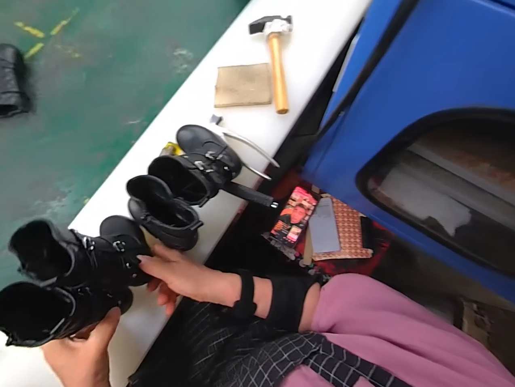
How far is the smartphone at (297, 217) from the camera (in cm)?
69.0
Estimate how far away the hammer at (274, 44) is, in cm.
51.7
